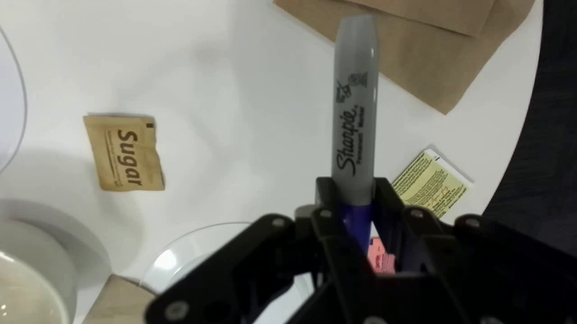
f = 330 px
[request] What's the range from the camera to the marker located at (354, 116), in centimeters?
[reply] 15.1 cm
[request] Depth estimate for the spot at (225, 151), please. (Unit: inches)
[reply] 10.5 in
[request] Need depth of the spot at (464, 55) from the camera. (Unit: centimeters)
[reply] 26.2 cm
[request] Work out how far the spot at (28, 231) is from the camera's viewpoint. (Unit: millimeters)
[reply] 244 mm
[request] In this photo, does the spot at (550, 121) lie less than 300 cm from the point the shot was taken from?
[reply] yes
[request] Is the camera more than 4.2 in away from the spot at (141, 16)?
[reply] yes
